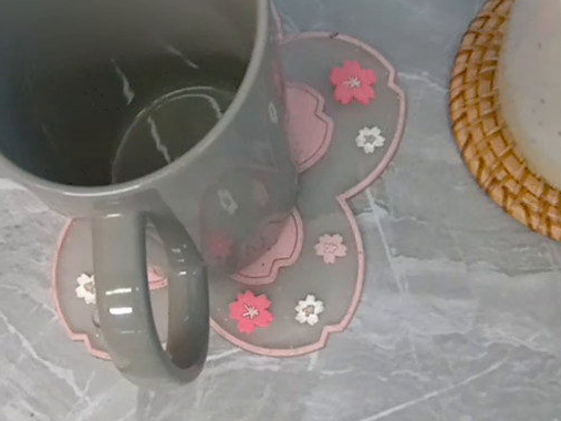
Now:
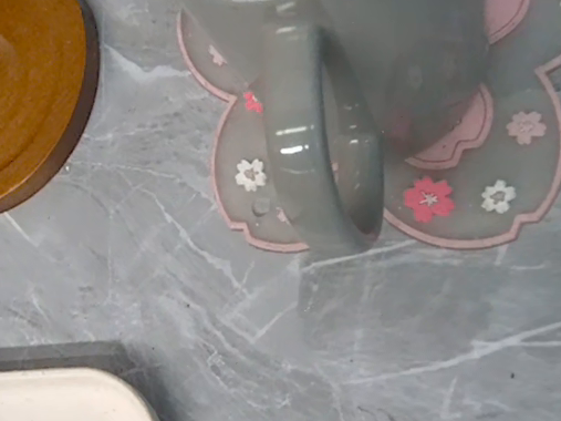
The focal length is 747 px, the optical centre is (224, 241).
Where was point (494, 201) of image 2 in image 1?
[305, 313]
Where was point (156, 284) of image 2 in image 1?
[0, 394]
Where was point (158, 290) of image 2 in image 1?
[2, 400]
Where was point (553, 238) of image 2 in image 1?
[355, 346]
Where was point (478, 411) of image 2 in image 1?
out of view
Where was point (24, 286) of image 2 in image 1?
out of view
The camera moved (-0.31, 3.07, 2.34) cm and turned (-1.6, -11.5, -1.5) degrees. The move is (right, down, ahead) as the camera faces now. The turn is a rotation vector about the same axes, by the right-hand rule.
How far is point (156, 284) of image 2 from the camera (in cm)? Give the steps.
In image 1: (0, 394)
Lens distortion: small, but non-square pixels can throw off triangulation
Estimated depth ≈ 27.7 cm
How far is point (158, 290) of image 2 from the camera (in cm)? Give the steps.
In image 1: (2, 400)
Lens distortion: small, but non-square pixels can throw off triangulation
Estimated depth ≈ 27.6 cm
